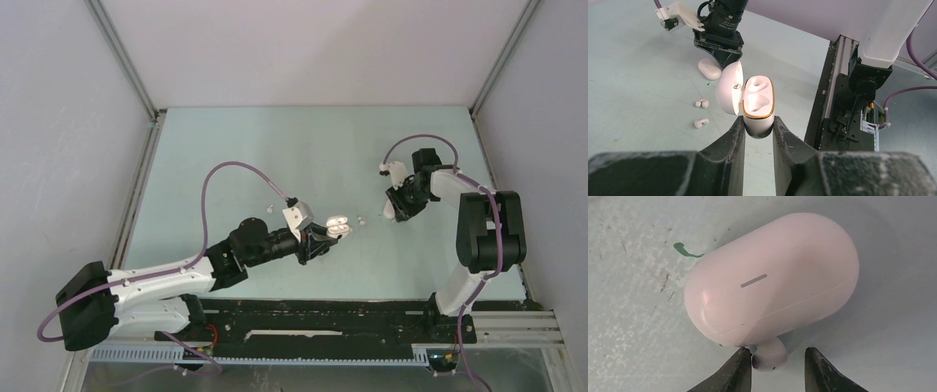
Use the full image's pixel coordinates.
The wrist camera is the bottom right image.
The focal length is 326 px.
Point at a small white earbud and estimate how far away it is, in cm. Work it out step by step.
Location: (770, 353)
Endpoints: (752, 363), (784, 348)
Size in pixels = √((784 - 752)² + (363 - 348)²) = 35 px
Physical size ≈ 1.5 cm
Depth = focal length × physical size / size in pixels = 326 × 1.5 / 35 = 14.0 cm
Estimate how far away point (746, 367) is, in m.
0.136
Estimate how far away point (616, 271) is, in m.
0.140
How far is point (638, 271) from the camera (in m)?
0.139
